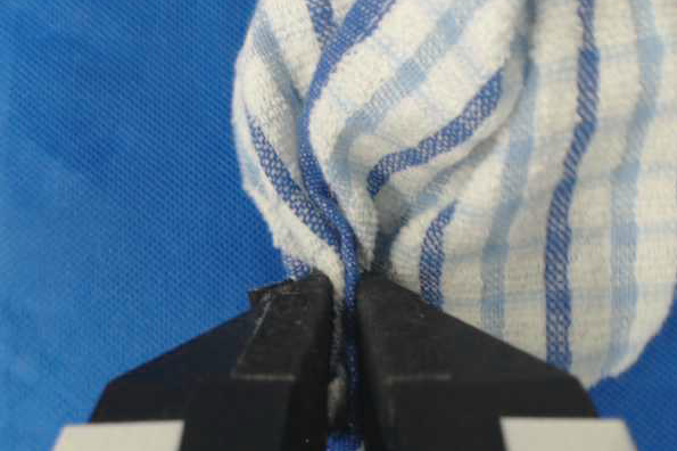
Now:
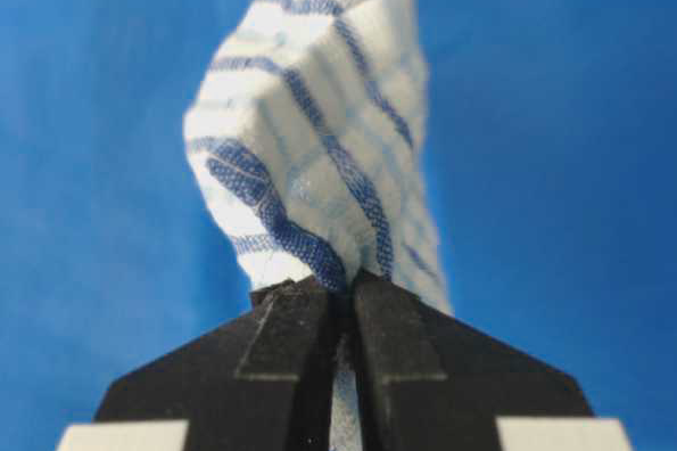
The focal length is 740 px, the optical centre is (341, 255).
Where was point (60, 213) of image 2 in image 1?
out of view
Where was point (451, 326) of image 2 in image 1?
on the gripper
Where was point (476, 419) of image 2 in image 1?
on the gripper
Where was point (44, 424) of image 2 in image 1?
out of view
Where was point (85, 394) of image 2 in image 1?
out of view
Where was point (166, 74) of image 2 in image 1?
out of view
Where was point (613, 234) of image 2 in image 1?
out of view
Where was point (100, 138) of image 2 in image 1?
out of view
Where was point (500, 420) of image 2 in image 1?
on the gripper
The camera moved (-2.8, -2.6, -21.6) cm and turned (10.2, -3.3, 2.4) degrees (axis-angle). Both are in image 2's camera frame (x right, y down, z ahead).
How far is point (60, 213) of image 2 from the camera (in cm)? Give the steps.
Match in image 1: out of view, so can't triangulate
Depth by eye ~ 37.2 cm
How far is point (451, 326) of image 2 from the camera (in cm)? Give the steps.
Match in image 1: it moves with the camera, so can't triangulate
Depth by eye ~ 11.0 cm
